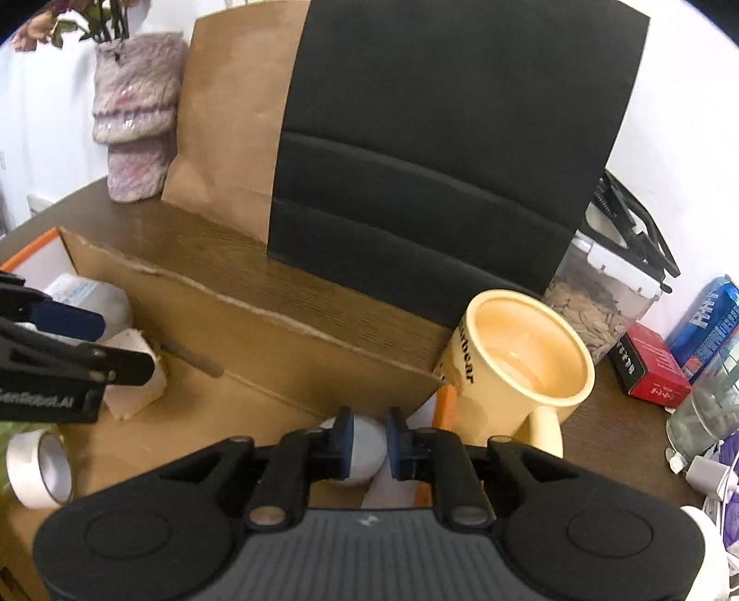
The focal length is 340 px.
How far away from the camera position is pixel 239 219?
343 millimetres

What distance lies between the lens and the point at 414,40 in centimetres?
17.7

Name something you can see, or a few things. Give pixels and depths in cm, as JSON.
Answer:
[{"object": "yellow mug", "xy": [522, 365], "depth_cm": 23.5}, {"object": "white round lid", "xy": [367, 451], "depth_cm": 18.0}]

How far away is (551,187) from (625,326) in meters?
0.158

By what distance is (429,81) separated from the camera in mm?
193

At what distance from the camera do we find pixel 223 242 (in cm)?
33.6

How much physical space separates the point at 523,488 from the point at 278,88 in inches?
13.95

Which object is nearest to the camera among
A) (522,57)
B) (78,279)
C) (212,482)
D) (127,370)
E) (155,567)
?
(155,567)

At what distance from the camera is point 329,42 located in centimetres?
19.4

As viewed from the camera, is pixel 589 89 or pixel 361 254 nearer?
pixel 589 89

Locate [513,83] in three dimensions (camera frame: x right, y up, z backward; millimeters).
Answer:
(97, 170, -173)

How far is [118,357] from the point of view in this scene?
0.433 ft

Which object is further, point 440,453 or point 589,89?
point 589,89

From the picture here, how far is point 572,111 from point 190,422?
325mm

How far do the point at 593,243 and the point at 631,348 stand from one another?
160 mm

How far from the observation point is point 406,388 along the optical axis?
0.570 feet

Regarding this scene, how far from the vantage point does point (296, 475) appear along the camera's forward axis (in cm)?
7.0

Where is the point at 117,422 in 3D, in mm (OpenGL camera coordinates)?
(-164, -57, -171)
